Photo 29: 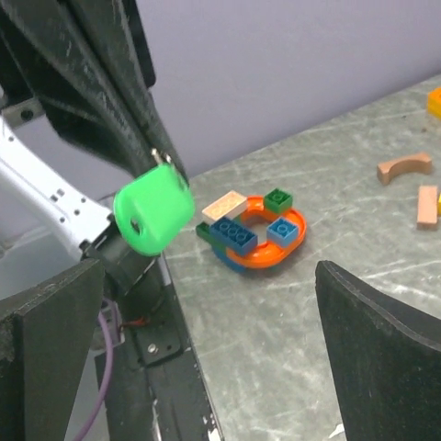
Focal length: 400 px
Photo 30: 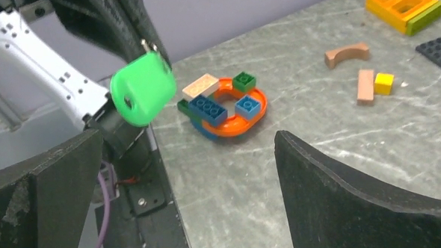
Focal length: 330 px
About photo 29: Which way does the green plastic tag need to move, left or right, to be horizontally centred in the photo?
Right.
